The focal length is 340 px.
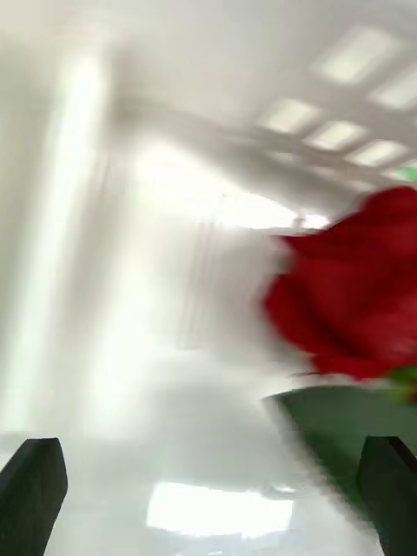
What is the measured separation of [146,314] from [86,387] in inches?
1.67

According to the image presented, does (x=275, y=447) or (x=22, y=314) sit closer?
(x=22, y=314)

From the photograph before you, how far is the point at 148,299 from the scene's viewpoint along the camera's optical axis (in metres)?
0.16

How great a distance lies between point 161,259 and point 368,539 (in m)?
0.20

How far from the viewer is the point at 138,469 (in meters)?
0.16

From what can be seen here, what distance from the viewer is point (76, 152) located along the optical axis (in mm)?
147

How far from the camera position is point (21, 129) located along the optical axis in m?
0.14

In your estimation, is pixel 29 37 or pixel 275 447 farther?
pixel 275 447

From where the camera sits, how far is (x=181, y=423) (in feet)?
0.55

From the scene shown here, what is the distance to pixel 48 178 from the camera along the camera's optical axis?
0.473ft

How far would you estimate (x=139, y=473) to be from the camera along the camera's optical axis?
16.2cm

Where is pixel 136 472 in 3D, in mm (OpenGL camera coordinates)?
(-32, -92, -161)

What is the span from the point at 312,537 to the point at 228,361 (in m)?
0.11

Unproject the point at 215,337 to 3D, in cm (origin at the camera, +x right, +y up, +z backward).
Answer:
(0.6, -2.9, -17.1)

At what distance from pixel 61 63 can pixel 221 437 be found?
18.8 centimetres

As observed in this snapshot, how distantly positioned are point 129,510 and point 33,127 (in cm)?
17.8

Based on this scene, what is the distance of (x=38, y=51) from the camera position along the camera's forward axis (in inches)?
5.59

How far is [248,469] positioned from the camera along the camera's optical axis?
17.8cm

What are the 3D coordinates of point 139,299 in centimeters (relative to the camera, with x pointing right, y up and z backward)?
(-3.0, -0.9, -15.9)

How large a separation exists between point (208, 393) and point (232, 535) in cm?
7.8
